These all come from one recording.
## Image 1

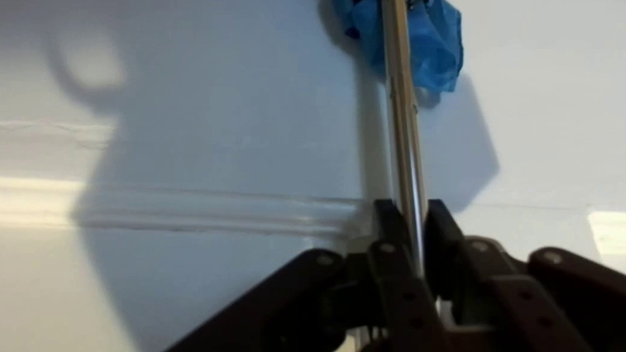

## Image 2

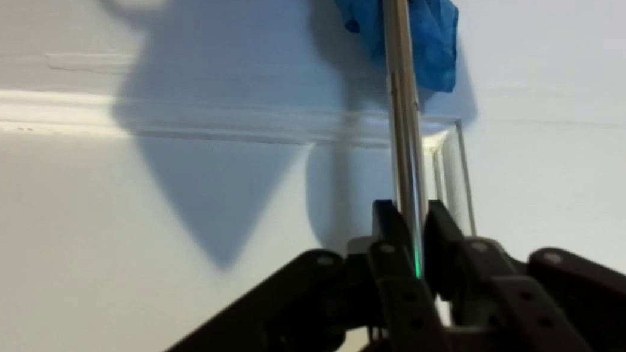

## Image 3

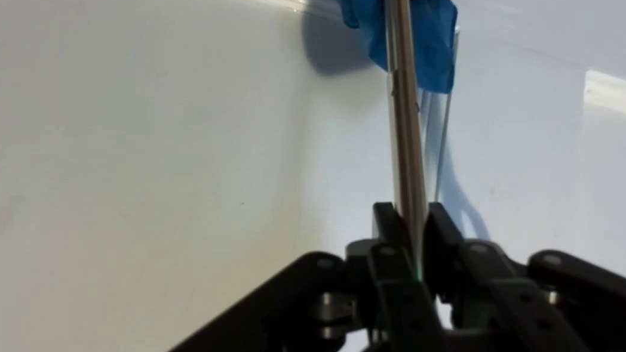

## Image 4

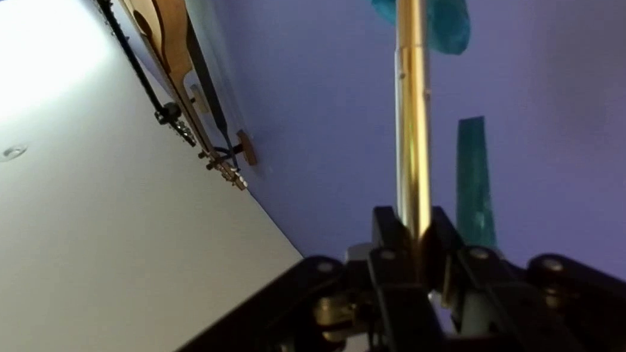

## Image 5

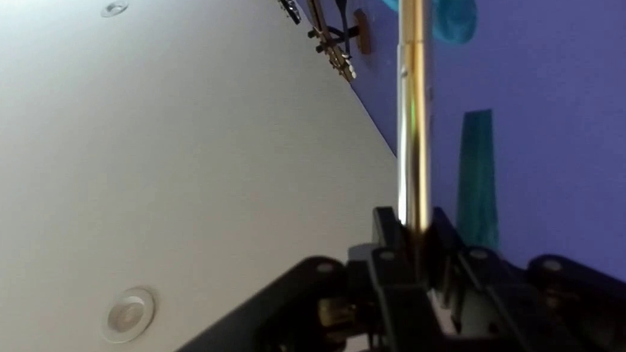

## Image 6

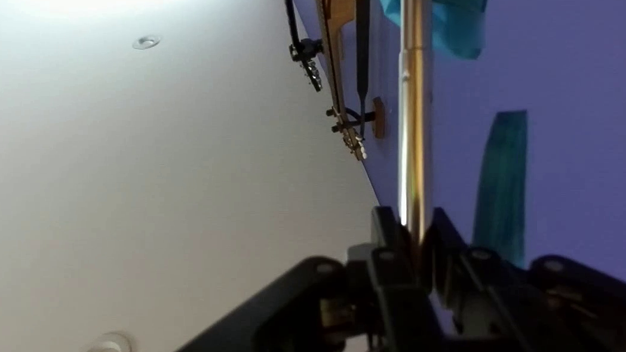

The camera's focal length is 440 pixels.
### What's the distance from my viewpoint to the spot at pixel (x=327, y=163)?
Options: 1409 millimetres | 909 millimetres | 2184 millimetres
1409 millimetres

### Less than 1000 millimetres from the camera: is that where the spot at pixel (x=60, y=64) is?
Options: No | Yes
No

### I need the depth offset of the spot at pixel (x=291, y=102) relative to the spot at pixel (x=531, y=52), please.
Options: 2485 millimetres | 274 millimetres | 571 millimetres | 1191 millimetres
1191 millimetres

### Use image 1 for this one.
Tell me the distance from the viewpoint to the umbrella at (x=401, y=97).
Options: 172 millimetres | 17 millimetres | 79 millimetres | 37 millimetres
172 millimetres

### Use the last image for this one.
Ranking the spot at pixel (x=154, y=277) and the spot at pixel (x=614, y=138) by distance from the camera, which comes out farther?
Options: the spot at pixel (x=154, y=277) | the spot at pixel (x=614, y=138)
the spot at pixel (x=154, y=277)

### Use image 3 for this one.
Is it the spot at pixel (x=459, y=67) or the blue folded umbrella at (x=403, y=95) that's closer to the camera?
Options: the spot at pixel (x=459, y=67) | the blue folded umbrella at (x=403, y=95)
the blue folded umbrella at (x=403, y=95)

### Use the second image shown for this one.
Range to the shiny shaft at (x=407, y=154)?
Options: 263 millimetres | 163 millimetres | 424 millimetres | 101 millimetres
163 millimetres

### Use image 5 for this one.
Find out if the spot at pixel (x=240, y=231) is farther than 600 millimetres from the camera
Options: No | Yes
Yes

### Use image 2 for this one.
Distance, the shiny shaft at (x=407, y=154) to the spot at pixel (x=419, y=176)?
9 millimetres.

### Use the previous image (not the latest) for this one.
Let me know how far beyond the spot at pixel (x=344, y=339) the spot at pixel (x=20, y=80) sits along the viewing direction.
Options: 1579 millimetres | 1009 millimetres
1579 millimetres

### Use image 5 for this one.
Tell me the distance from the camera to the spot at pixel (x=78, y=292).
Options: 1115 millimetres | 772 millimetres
1115 millimetres

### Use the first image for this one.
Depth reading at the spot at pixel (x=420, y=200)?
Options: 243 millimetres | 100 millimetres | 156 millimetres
156 millimetres

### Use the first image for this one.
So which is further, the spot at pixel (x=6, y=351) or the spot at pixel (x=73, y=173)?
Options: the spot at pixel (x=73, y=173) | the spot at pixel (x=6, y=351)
the spot at pixel (x=73, y=173)

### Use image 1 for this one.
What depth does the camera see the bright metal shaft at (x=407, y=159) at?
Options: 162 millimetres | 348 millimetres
162 millimetres

